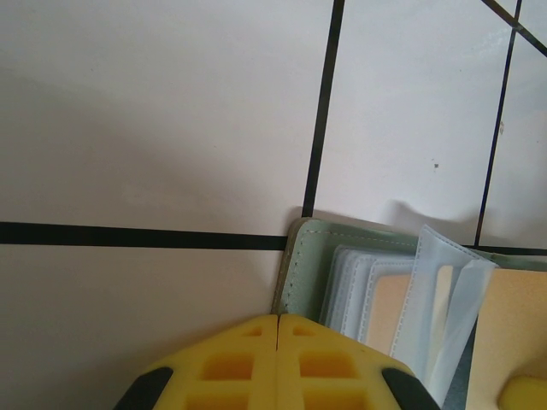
The real-world distance between the spot at pixel (144, 242) and the spot at pixel (275, 310) is approximately 4.0 cm.
Comparing how far the spot at pixel (74, 67) and the spot at pixel (398, 28) are from the camera, the nearer is the spot at pixel (74, 67).
Relative to the camera, the spot at pixel (363, 21) sits at a depth of 9.8 cm.
